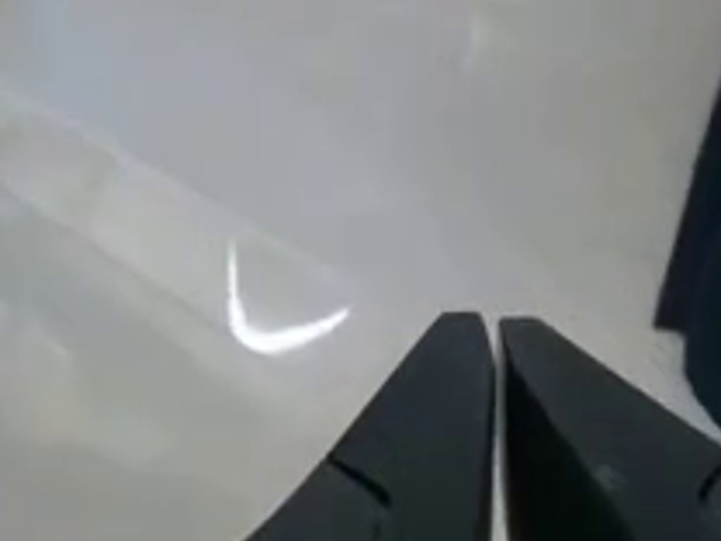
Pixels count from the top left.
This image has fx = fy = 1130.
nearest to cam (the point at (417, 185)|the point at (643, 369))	the point at (643, 369)
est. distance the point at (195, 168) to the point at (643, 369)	21.1 centimeters
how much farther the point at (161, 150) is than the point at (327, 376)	7.2 centimeters
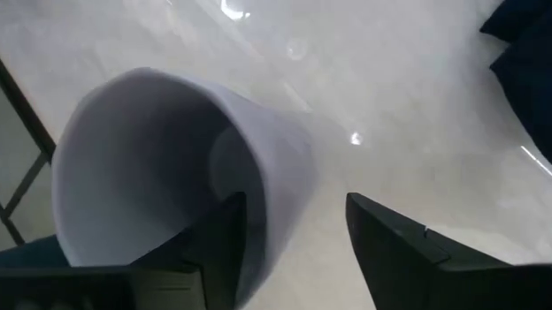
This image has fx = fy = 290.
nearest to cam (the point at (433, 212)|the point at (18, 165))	the point at (433, 212)
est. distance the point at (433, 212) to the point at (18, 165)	200.6 centimeters
